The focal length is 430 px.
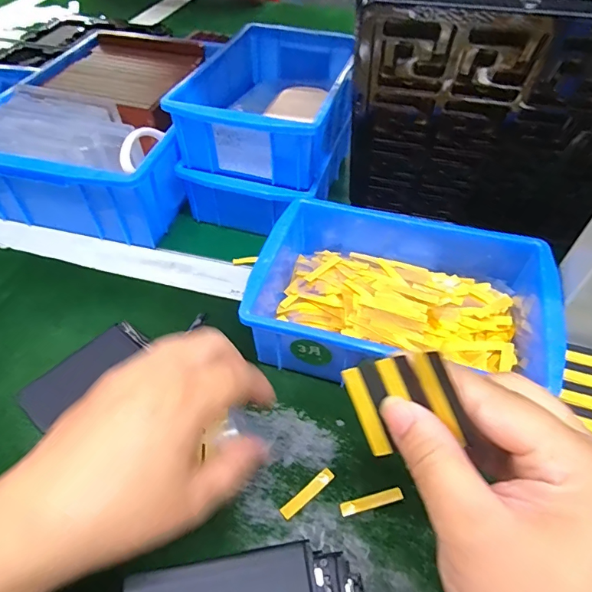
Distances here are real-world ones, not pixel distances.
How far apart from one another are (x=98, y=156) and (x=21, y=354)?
0.669 ft

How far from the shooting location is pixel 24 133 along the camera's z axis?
39.9cm

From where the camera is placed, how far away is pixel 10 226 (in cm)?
42.6

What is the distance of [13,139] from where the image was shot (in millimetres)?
395

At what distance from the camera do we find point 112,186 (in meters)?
0.35

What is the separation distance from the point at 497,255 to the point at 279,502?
0.24m

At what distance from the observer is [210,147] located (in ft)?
1.22

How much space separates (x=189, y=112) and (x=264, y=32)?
18.7 centimetres

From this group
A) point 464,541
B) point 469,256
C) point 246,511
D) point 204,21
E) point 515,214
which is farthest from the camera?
point 204,21

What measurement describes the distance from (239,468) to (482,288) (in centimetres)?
24.1

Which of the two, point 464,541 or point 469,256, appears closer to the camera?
point 464,541

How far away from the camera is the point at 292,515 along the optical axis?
257 millimetres

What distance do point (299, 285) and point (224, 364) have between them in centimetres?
15.0

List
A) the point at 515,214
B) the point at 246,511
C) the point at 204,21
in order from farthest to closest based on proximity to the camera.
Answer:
the point at 204,21, the point at 515,214, the point at 246,511

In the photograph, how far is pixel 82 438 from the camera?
0.18 metres

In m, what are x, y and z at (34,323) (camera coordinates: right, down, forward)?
(-0.209, 0.022, 0.343)

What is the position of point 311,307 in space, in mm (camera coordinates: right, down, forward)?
(12, 9, 338)

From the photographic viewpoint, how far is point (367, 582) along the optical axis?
0.24m

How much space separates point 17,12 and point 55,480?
1068 mm

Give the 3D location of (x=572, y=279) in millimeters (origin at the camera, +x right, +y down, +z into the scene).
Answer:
(179, -11, 284)

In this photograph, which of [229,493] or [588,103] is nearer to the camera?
[229,493]

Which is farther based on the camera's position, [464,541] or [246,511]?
[246,511]

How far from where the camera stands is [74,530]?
160 millimetres
